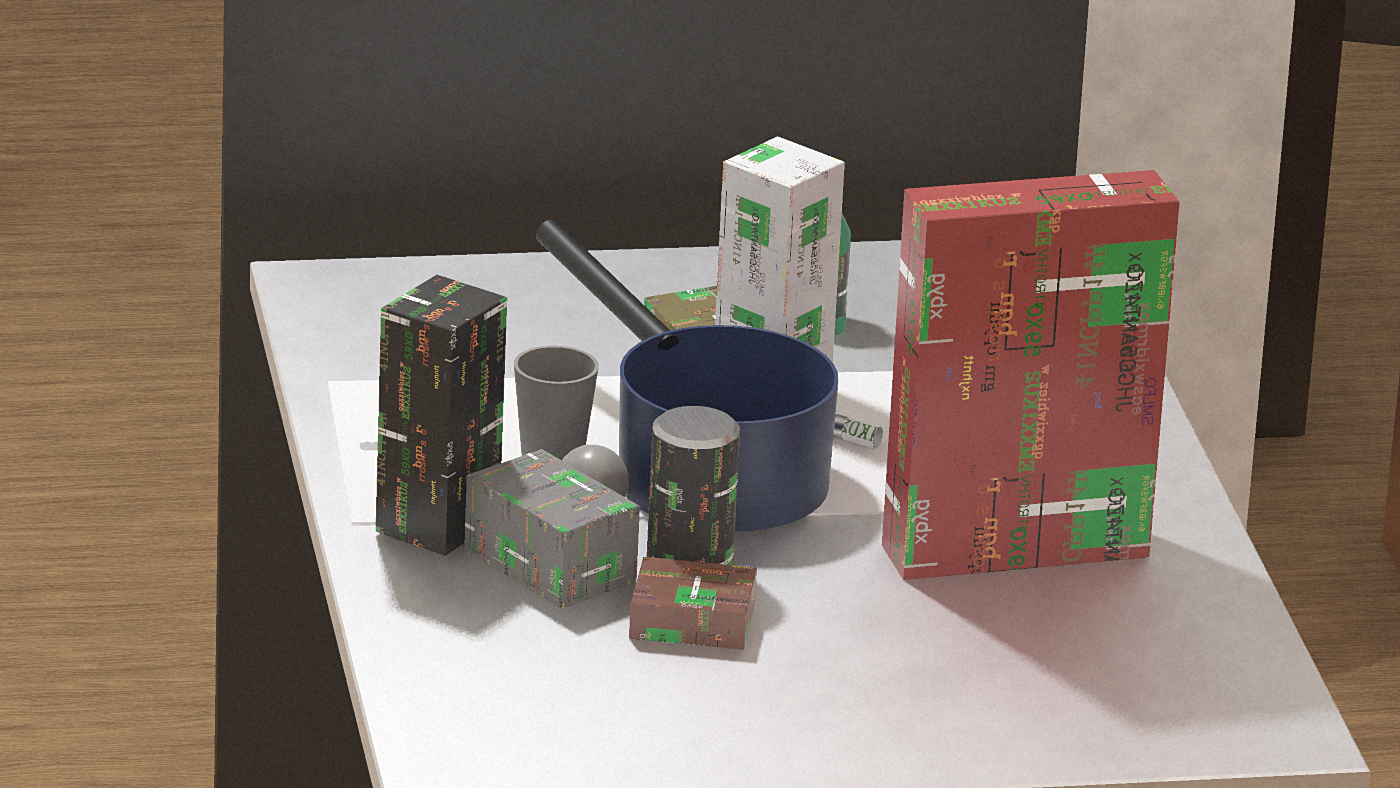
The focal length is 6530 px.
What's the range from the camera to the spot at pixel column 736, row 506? 5.02 metres.
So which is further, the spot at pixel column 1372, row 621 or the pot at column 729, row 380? The spot at pixel column 1372, row 621.
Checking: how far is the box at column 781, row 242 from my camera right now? 5.14 metres.
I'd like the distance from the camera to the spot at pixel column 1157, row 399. 4.96 metres.
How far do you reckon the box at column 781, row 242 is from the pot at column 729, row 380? 0.12 metres.
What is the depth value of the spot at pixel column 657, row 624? 4.86 metres.
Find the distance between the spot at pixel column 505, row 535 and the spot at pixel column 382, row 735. 0.27 metres.
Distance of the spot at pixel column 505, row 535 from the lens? 4.94 metres.
